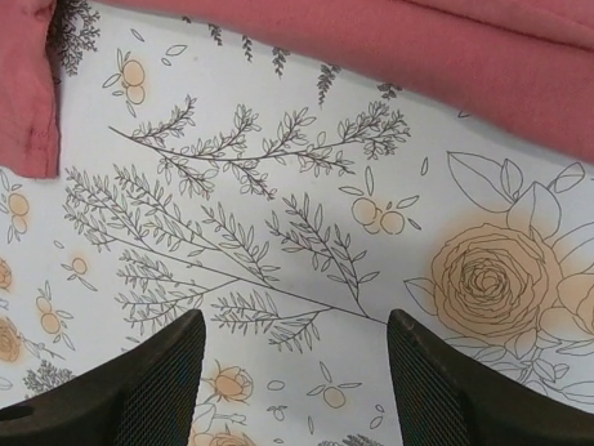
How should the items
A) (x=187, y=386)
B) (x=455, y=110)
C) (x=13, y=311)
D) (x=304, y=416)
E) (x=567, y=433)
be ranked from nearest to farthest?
(x=567, y=433)
(x=187, y=386)
(x=455, y=110)
(x=304, y=416)
(x=13, y=311)

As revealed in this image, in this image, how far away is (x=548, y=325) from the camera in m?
0.161

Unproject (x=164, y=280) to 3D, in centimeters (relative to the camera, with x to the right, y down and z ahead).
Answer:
(-5.7, 2.5, 21.7)

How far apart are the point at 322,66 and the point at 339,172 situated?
3.5cm

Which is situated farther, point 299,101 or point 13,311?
point 13,311

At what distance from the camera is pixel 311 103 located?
0.176 metres

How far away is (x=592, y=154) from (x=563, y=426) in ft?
0.333

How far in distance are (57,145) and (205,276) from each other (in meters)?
0.088

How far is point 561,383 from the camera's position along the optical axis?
0.163 metres

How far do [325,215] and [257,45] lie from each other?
0.063 meters

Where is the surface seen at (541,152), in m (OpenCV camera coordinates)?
(0.073, -0.021, 0.152)

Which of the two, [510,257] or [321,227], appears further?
[321,227]

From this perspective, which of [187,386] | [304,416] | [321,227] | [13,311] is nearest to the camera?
[187,386]

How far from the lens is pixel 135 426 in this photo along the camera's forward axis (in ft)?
0.283

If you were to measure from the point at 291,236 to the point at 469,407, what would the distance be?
0.387ft

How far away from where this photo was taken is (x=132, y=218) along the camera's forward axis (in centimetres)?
21.7

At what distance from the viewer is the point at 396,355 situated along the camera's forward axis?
13.6 centimetres

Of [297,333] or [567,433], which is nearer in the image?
[567,433]

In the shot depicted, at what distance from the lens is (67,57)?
0.211 m

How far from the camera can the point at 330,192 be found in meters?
0.180

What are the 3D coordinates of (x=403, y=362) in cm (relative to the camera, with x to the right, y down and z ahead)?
(2.7, 3.5, 12.4)

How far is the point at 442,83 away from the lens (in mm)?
154

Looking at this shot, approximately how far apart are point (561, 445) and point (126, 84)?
196 millimetres
